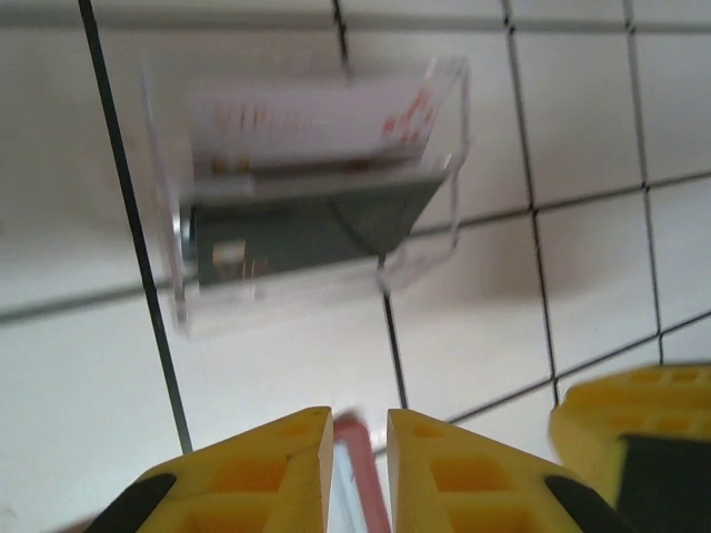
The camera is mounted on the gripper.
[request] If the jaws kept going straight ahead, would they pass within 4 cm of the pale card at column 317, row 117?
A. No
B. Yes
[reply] A
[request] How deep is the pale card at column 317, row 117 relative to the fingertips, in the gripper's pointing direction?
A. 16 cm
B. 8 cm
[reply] B
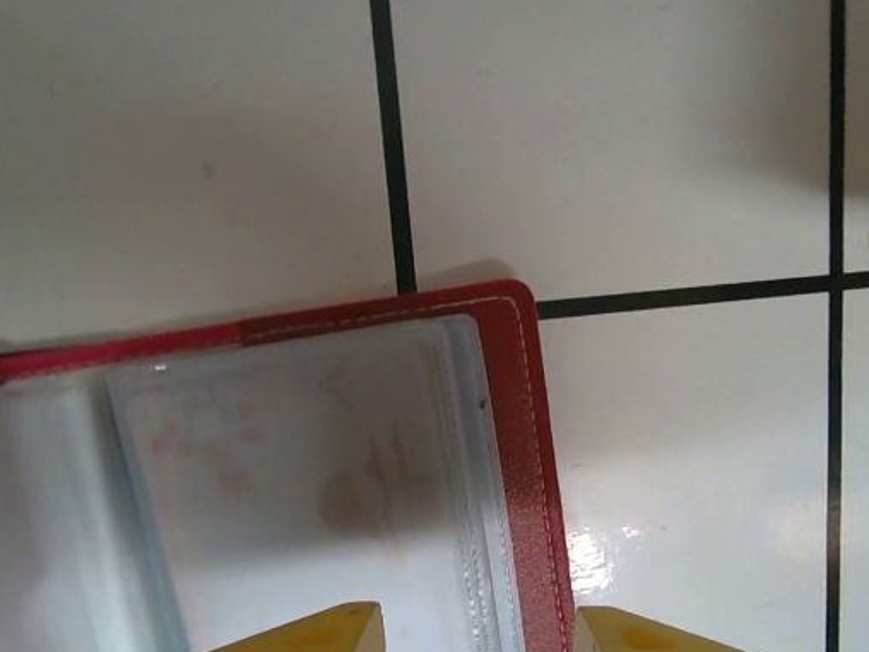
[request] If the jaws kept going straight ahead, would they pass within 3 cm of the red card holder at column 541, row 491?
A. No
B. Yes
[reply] B
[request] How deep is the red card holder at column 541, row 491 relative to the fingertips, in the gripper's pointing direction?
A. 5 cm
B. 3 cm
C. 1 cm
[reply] A
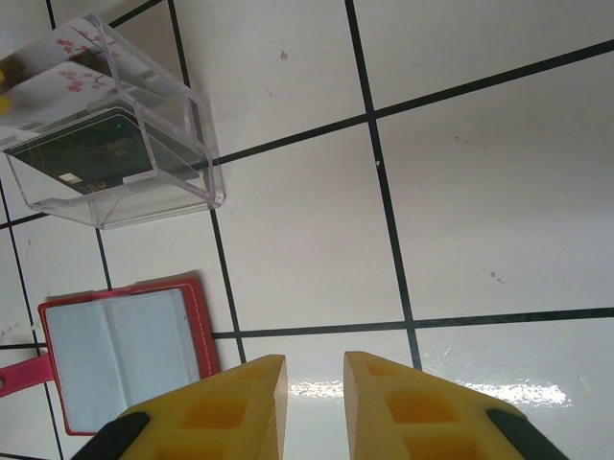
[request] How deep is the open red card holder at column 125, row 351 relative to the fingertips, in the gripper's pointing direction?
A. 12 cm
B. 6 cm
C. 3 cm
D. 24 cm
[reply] A
